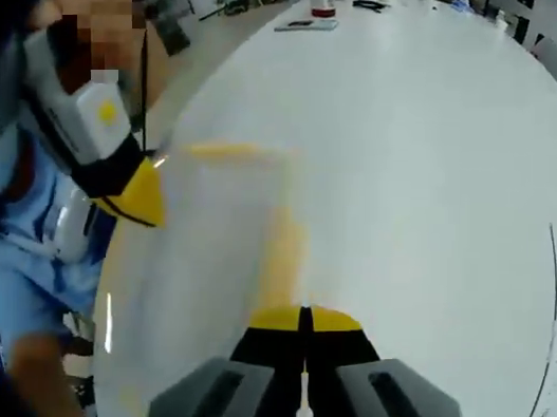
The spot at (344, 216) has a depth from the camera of 18.7 centimeters.
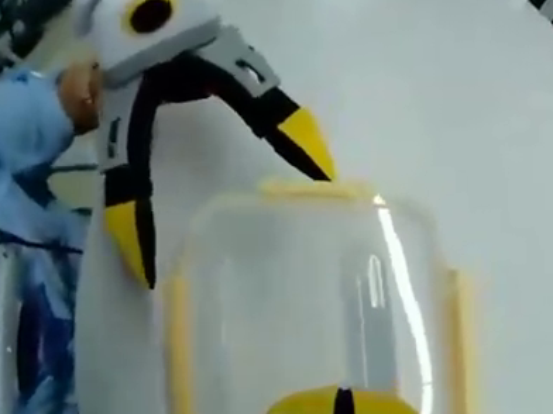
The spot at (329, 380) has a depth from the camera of 17.5 centimeters.
